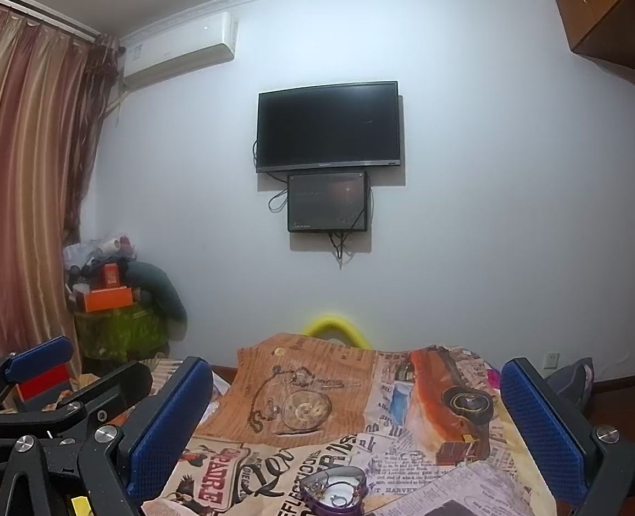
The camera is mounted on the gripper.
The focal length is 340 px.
Q1. Depth of the point at <189, 14> from the viewer in metres?
A1. 1.8 metres.

Q2. Along the viewing direction, how far away is the point at <130, 167> in metres?
A2. 2.0 metres.

Q3. What's the 3D distance the point at <463, 166> to the point at <185, 2> in metres?
A3. 2.1 metres.

